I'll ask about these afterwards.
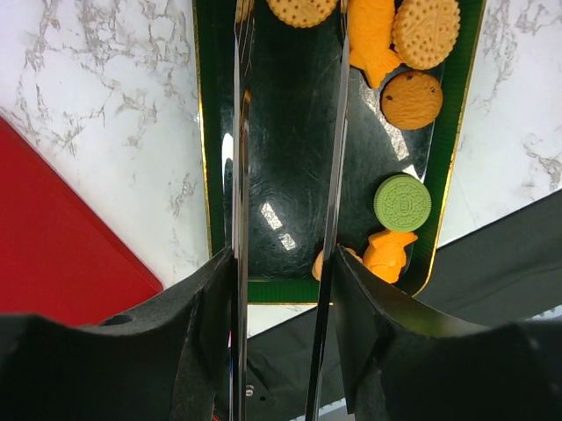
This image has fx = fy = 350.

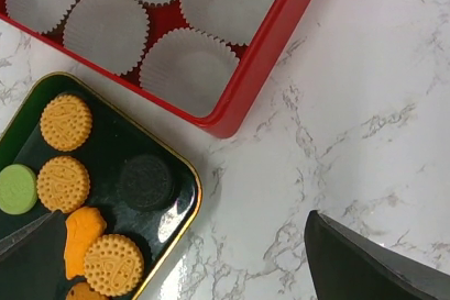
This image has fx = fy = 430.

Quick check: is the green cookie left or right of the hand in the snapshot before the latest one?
Right.
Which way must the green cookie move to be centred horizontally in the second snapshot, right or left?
Right.
